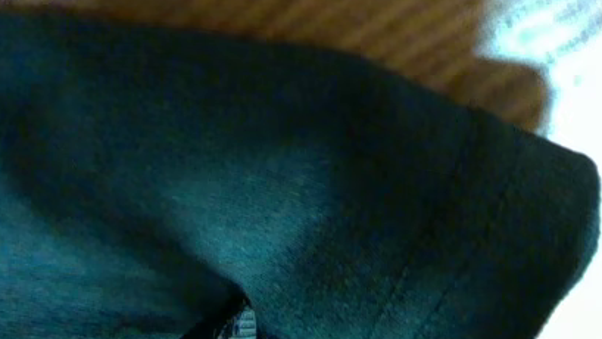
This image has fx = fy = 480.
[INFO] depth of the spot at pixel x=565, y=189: 5.9 cm.
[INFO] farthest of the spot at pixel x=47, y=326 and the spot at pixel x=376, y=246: The spot at pixel x=47, y=326.
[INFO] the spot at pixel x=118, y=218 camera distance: 7.4 cm.
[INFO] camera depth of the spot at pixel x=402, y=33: 6.0 cm.
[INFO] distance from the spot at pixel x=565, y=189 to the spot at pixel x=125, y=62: 5.8 cm.
